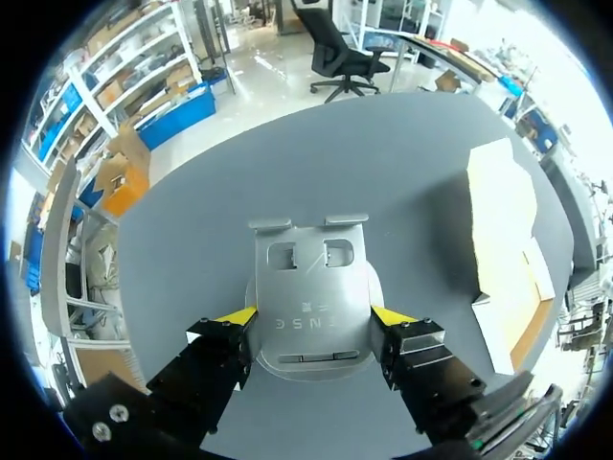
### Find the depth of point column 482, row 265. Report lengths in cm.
Approximately 15.8 cm.

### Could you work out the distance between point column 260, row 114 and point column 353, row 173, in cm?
~160.0 cm

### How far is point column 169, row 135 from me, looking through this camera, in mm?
I'd say 1412 mm.

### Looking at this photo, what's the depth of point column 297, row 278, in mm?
Around 108 mm.

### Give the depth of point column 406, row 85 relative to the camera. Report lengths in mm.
About 1604 mm from the camera.

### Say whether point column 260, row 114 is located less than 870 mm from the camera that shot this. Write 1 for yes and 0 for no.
0

